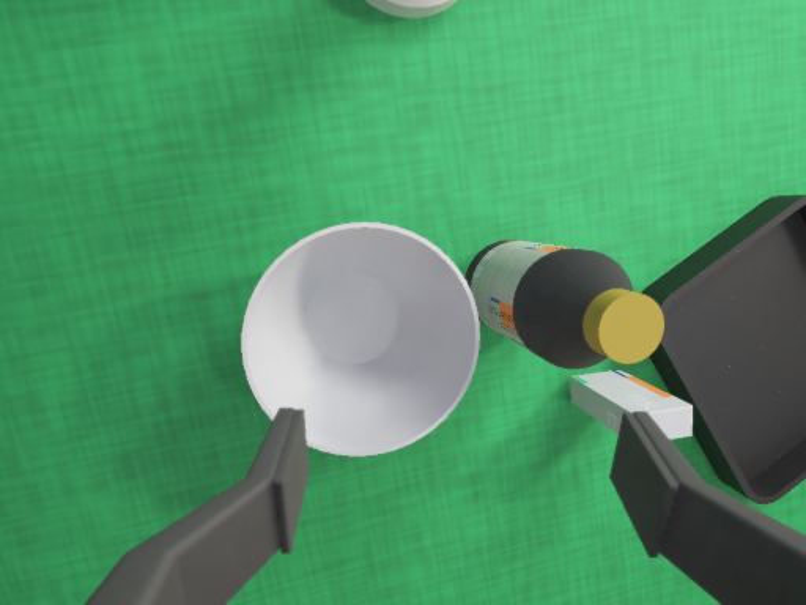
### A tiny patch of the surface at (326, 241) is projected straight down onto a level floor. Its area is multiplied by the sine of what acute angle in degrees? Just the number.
19

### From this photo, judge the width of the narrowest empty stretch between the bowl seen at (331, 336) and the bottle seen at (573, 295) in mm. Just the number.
13

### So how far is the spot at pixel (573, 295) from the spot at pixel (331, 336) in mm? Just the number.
158

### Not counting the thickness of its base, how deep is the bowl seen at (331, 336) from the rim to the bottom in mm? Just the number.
64

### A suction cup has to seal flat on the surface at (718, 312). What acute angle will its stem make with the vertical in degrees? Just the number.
0

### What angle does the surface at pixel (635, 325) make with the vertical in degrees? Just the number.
90

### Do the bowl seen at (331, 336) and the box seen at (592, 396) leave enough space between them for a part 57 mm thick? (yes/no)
yes

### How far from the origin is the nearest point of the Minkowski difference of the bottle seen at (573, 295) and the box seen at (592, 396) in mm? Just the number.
52

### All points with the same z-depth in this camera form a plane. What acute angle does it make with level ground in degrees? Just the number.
14

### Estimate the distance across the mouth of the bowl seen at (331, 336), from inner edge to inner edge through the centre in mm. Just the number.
119

